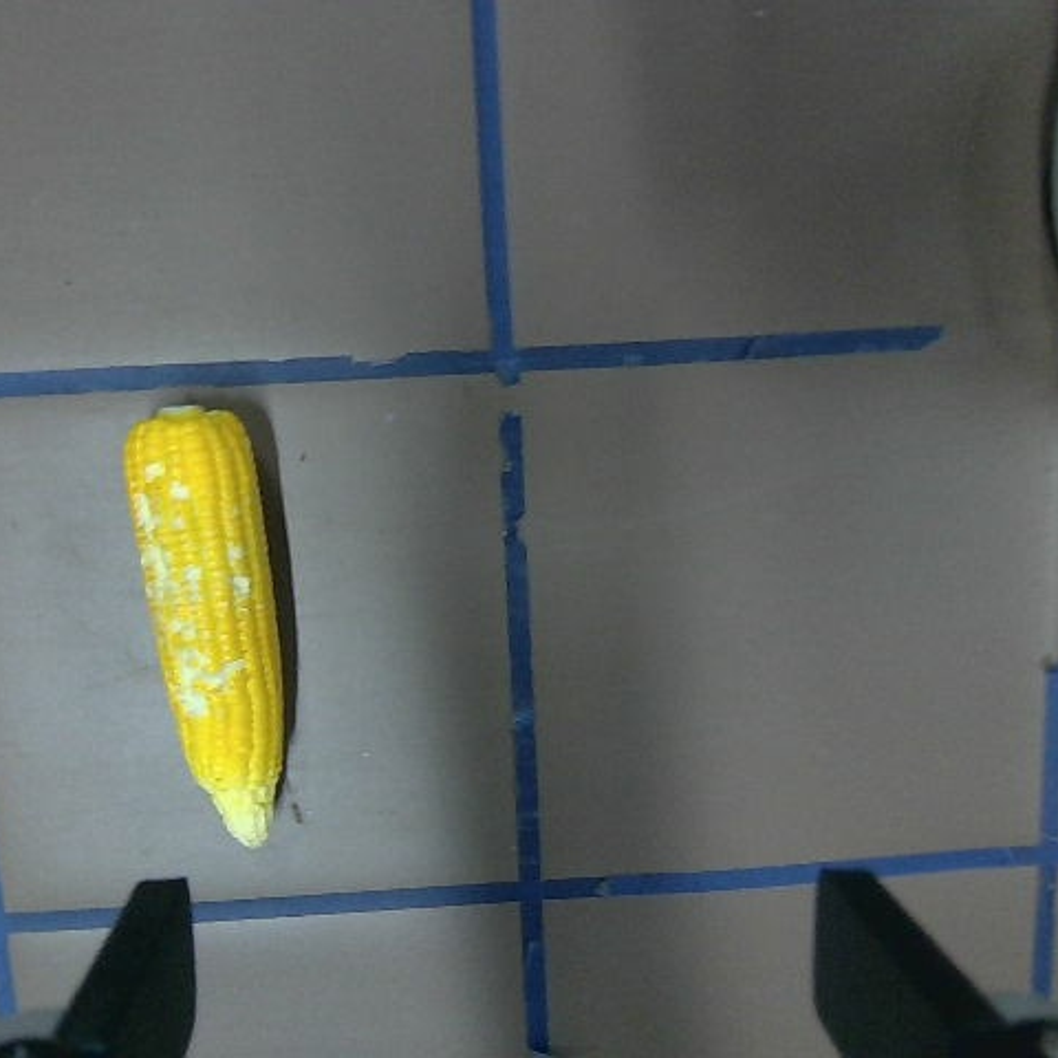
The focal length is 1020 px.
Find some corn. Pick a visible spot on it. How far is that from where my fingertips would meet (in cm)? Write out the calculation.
Where the fingertips would meet: at (494, 898), depth ≈ 16.0 cm
Corn: at (192, 483), depth ≈ 37.8 cm
Ahead = object depth - fingertip depth = 37.8 - 16.0 = 21.8 cm
Right of the fingertips ≈ -9.6 cm
Down from the fingertips ≈ -7.5 cm
Straight-line distance = √(ahead² + right² + down²) = √(21.8² + (-9.6)² + (-7.5)²) = 25.0 cm
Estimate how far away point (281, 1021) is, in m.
0.458
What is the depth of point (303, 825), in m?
0.440
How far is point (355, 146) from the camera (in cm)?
38.3
